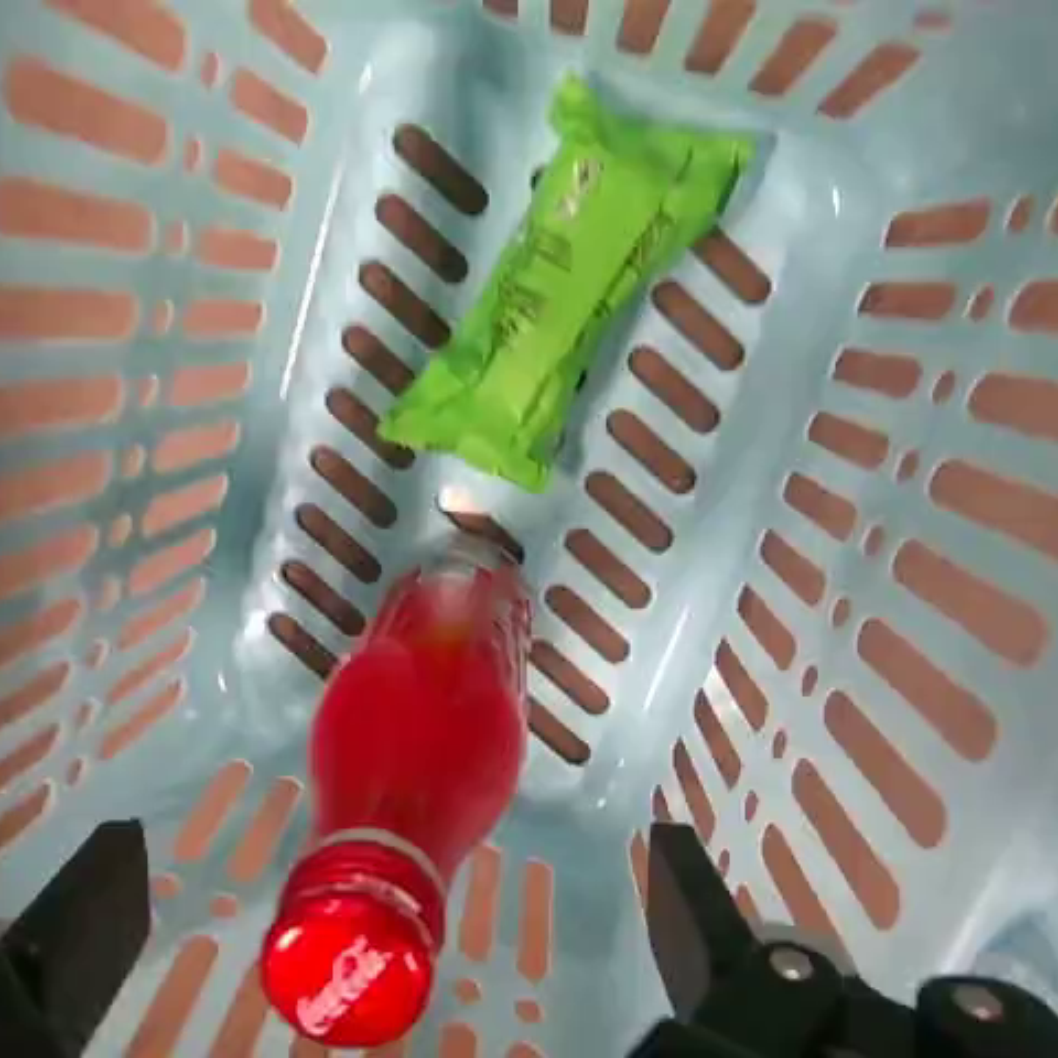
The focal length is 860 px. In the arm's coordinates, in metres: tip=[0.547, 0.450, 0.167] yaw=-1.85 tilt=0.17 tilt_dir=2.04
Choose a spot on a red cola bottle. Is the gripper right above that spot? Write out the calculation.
Red cola bottle: at (402, 772)
Spot straight below the gripper: (403, 831)
Offset right in the picture ≈ -0.004 m
Offset up in the picture ≈ 0.002 m
Picture right, in the arm's axes = (cos(yaw), sin(yaw)) = (cos(-1.85), sin(-1.85)) = (-0.276, -0.961)
Picture up, in the arm's axes = (-sin(yaw), cos(yaw)) = (0.961, -0.276)
Move = offset right × picture right + offset up × picture up = -0.004 × (-0.276, -0.961) + 0.002 × (0.961, -0.276) = (0.003, 0.003) m
Goal = tip + move = (0.547, 0.450) + (0.003, 0.003) = (0.550, 0.453) m
Distance to move = √(0.003² + 0.003²) = 0.004 m
Lined up (within 0.02 m)? 0.004 < 0.02, so yes
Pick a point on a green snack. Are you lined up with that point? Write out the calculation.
Green snack: at (563, 276)
Spot straight below the gripper: (403, 831)
Offset right in the picture ≈ 0.027 m
Offset up in the picture ≈ 0.103 m
Picture right, in the arm's axes = (cos(yaw), sin(yaw)) = (cos(-1.85), sin(-1.85)) = (-0.276, -0.961)
Picture up, in the arm's axes = (-sin(yaw), cos(yaw)) = (0.961, -0.276)
Move = offset right × picture right + offset up × picture up = 0.027 × (-0.276, -0.961) + 0.103 × (0.961, -0.276) = (0.092, -0.054) m
Goal = tip + move = (0.547, 0.450) + (0.092, -0.054) = (0.639, 0.396) m
Distance to move = √(0.092² + (-0.054)²) = 0.107 m
Lined up (within 0.02 m)? 0.107 ≥ 0.02, so no
